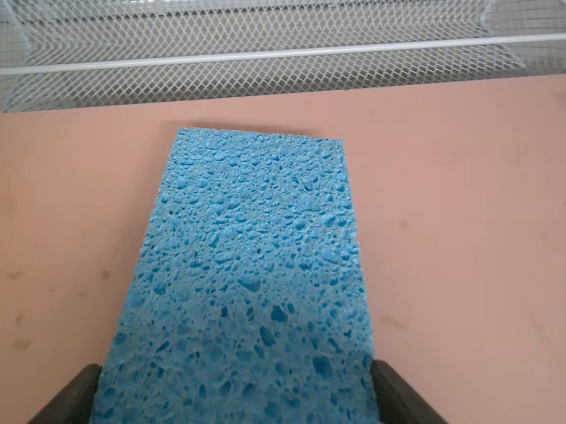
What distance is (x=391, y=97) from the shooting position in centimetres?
19.4

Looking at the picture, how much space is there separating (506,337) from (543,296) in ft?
0.08

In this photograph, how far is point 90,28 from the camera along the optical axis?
258 millimetres

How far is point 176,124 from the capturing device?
16.5 centimetres

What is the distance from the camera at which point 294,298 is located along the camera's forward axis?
0.337 ft

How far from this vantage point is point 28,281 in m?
0.11

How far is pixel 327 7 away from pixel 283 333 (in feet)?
0.94

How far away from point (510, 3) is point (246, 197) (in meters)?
0.32

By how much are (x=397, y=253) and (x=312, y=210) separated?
38 mm

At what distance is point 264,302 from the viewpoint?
10.1 cm

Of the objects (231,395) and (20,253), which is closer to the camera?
(231,395)

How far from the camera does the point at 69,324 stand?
0.10m

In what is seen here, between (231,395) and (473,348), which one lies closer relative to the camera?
(231,395)

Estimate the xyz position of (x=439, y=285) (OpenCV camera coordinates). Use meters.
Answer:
(0.055, 0.024, 0.129)

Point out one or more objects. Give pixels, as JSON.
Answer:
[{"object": "silver wire-mesh basket", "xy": [224, 23]}]

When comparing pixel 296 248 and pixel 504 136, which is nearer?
pixel 296 248

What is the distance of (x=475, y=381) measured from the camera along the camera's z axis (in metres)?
0.11

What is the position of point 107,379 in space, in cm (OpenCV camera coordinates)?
(-4.6, 4.1, 8.2)
